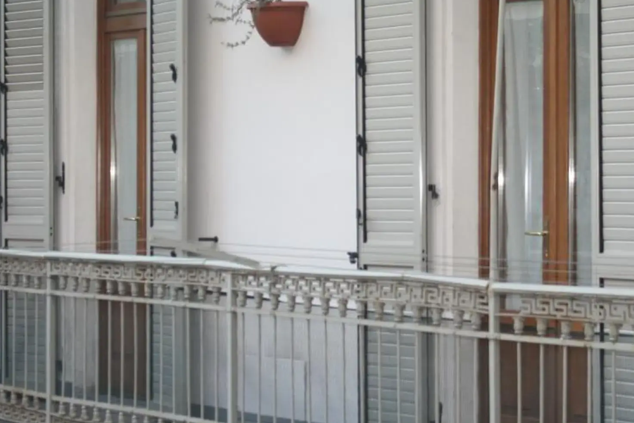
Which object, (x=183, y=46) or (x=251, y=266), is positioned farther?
(x=183, y=46)

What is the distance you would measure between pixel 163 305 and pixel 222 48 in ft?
7.35

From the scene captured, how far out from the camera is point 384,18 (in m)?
9.36

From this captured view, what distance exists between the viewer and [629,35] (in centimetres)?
798

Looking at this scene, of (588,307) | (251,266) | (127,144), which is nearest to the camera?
(588,307)

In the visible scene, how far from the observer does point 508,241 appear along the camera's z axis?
909 centimetres

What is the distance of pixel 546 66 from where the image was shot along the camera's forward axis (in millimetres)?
8848

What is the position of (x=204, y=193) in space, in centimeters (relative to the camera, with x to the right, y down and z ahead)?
(-76, -12, 1096)

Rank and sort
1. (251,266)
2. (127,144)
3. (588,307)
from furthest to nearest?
(127,144)
(251,266)
(588,307)

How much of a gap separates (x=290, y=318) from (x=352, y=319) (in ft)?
1.62

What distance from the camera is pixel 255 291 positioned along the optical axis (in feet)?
27.8

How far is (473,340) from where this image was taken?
7500mm

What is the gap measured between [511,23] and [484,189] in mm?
956

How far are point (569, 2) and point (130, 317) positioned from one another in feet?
13.0

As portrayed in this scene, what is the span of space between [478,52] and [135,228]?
3606 mm

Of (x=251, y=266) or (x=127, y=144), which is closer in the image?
(x=251, y=266)

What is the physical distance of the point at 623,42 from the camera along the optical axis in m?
8.01

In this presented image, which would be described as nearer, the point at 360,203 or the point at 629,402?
the point at 629,402

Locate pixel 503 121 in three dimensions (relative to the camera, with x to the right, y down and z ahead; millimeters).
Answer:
(1051, -508, 9126)

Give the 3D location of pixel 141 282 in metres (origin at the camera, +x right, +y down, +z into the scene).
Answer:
(-1.01, 0.41, 9.35)

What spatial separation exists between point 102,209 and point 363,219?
3.23m

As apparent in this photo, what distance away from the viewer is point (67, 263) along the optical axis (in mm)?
9825

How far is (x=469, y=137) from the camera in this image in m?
9.21
